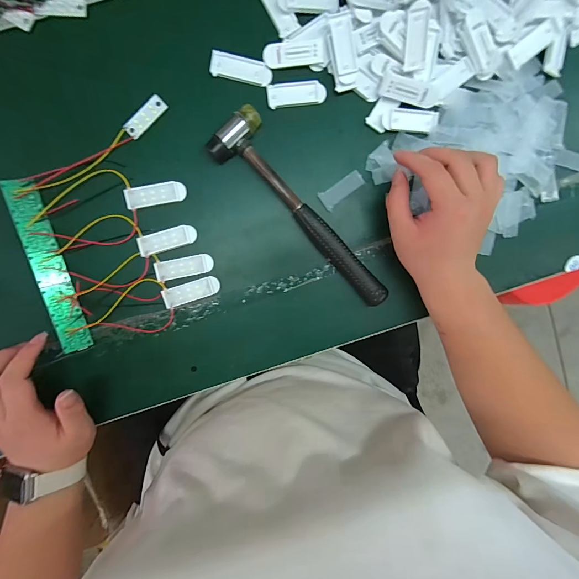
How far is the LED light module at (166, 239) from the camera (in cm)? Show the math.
Edge pixels: (138, 248), (197, 231)
Physical size ≈ 6.3 cm
Size in pixels = √((197 - 138)² + (248 - 231)²) = 61 px
Focal length ≈ 320 px
Distance from the camera = focal length · physical size / size in pixels = 320 · 6.3 / 61 = 33.0 cm
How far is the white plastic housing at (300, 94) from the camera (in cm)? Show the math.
Edge pixels: (266, 97), (326, 90)
Physical size ≈ 6.0 cm
Size in pixels = √((326 - 266)² + (97 - 90)²) = 60 px
Distance from the camera = focal length · physical size / size in pixels = 320 · 6.0 / 60 = 32.0 cm
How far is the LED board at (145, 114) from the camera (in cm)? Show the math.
Edge pixels: (162, 99), (127, 134)
Physical size ≈ 4.9 cm
Size in pixels = √((162 - 127)² + (134 - 99)²) = 49 px
Distance from the camera = focal length · physical size / size in pixels = 320 · 4.9 / 49 = 32.0 cm
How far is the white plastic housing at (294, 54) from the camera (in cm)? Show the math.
Edge pixels: (262, 57), (324, 50)
Physical size ≈ 6.1 cm
Size in pixels = √((324 - 262)² + (57 - 50)²) = 62 px
Distance from the camera = focal length · physical size / size in pixels = 320 · 6.1 / 62 = 31.5 cm
